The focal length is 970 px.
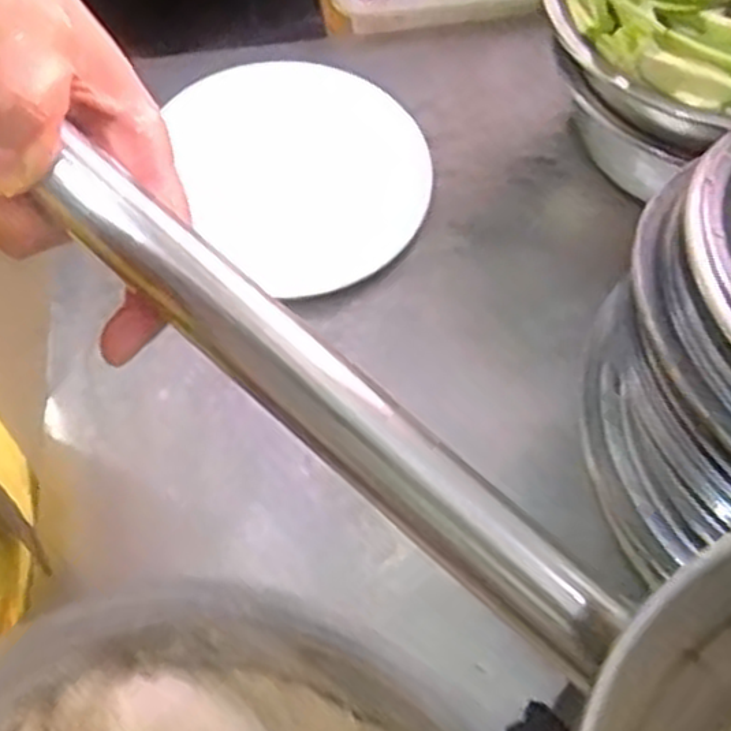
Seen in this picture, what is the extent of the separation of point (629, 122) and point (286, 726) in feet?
1.41

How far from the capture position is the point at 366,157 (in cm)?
74.7

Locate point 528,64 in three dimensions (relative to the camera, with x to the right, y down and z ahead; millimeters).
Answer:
(133, -252, 812)

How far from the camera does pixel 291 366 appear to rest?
0.26m

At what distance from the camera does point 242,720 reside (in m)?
0.49

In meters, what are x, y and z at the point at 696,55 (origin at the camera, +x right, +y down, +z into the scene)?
(0.194, -0.188, 0.602)

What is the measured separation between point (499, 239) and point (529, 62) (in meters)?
0.19

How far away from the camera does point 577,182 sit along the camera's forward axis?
763 mm

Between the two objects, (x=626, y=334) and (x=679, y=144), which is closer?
(x=626, y=334)

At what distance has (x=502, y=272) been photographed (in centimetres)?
70.7

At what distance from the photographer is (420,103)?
80.3cm

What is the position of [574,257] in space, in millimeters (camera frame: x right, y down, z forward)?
(142, -79, 708)

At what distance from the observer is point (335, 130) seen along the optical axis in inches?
29.72

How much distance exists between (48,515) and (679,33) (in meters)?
0.49

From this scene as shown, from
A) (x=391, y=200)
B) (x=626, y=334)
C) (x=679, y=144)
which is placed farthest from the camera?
(x=391, y=200)

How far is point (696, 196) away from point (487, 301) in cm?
23.9

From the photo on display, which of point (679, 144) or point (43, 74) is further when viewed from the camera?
point (679, 144)

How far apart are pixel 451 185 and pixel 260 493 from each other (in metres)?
0.28

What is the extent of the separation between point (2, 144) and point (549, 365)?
0.49 metres

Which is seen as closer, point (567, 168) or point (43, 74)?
point (43, 74)

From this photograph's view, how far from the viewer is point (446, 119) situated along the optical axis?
790 mm

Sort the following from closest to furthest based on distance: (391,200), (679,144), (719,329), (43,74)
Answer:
1. (43,74)
2. (719,329)
3. (679,144)
4. (391,200)

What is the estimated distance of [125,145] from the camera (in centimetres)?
28.3
